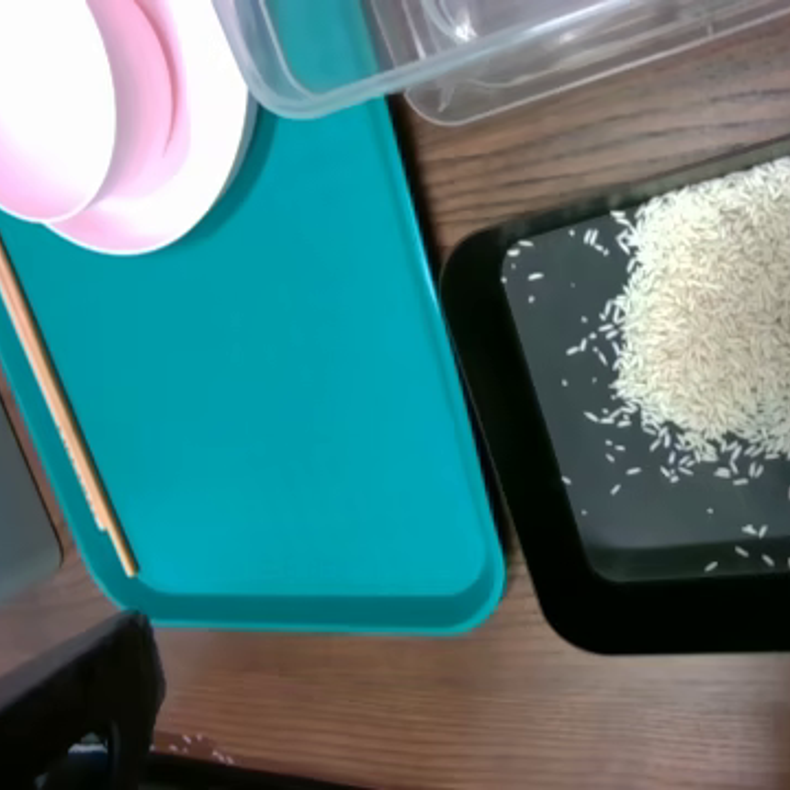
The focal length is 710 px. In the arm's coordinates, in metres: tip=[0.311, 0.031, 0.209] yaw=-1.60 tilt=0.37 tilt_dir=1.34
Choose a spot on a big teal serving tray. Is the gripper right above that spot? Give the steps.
Big teal serving tray: pixel (249, 343)
Where the gripper would land: (675, 305)
Gap right in the picture ≈ -0.214 m
Gap up in the picture ≈ -0.040 m
Picture right, in the arm's axes = (cos(yaw), sin(yaw)) = (cos(-1.60), sin(-1.60)) = (-0.029, -1.000)
Picture up, in the arm's axes = (-sin(yaw), cos(yaw)) = (1.000, -0.029)
Move = gap right · picture right + gap up · picture up = -0.214 · (-0.029, -1.000) + (-0.040) · (1.000, -0.029) = (-0.034, 0.215) m
New position = tip + move = (0.311, 0.031) + (-0.034, 0.215) = (0.277, 0.246) m
Length of the move = √((-0.034)² + 0.215²) = 0.218 m
Lined up (within 0.02 m)? 0.218 ≥ 0.02, so no
